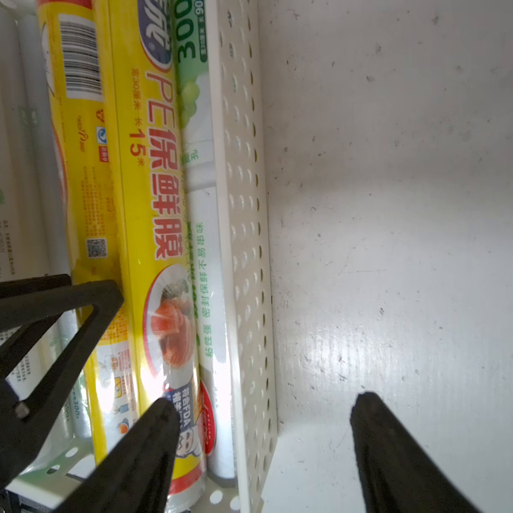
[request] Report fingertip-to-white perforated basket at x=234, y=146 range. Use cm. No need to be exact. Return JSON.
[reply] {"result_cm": 11}
